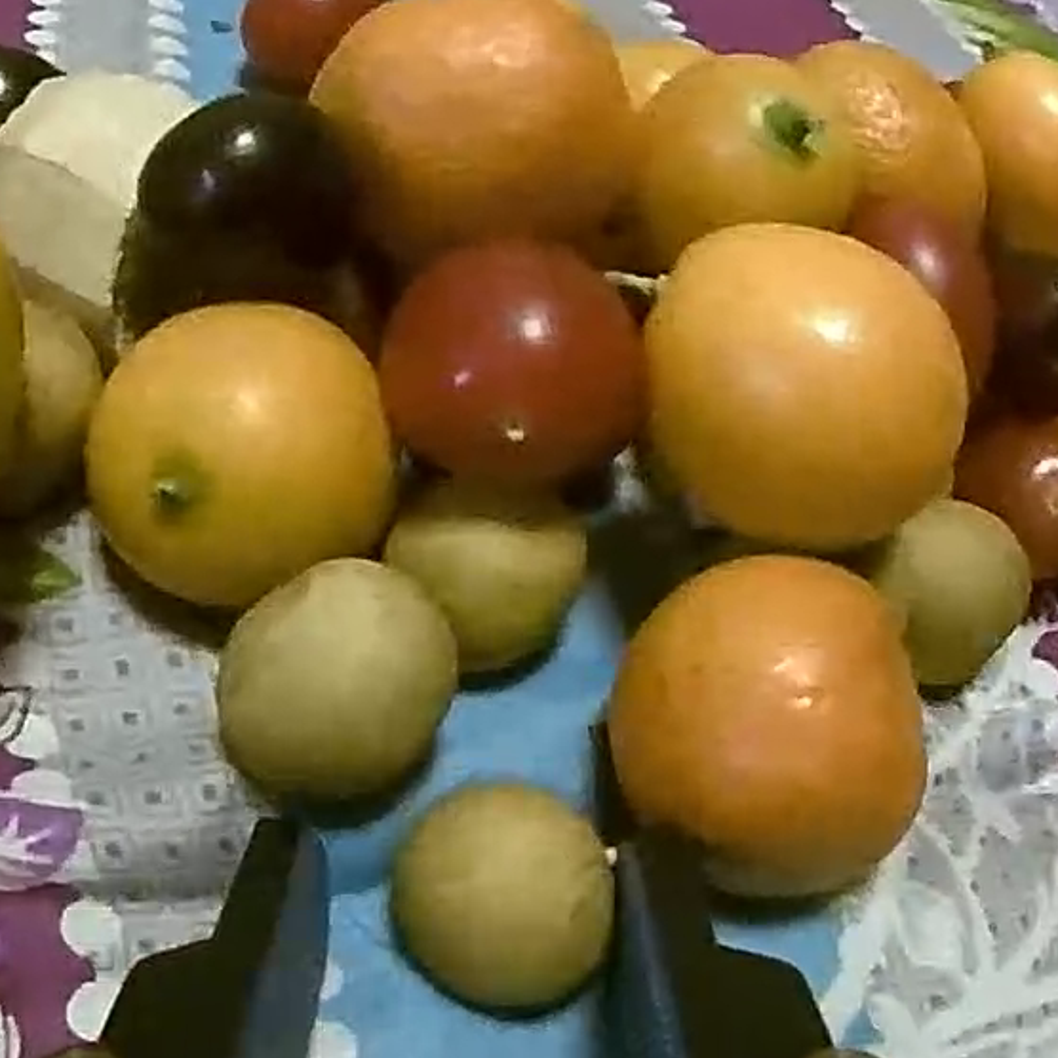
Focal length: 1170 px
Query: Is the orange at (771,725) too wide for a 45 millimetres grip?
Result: no
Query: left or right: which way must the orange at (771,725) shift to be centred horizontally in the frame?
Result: left
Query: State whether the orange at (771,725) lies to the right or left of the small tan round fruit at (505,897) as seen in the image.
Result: right
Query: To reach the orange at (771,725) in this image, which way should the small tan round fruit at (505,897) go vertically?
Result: up
